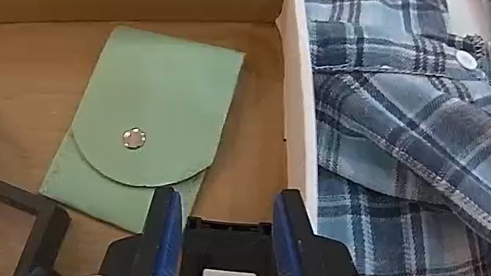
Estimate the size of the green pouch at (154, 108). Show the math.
Actual size ≈ 9.3 cm
Endpoints: (105, 221), (185, 40)
Apparent size = √((185 - 105)² + (221 - 40)²) = 198 px
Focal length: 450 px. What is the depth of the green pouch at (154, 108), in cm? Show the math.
Depth = focal length · actual size / apparent size = 450 · 9.3 / 198 = 21.1 cm
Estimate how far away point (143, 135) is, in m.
0.199
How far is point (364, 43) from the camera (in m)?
0.214
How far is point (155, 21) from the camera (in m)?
0.237
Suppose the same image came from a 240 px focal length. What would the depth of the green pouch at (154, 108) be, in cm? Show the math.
Depth = focal length · actual size / apparent size = 240 · 9.3 / 198 = 11.3 cm
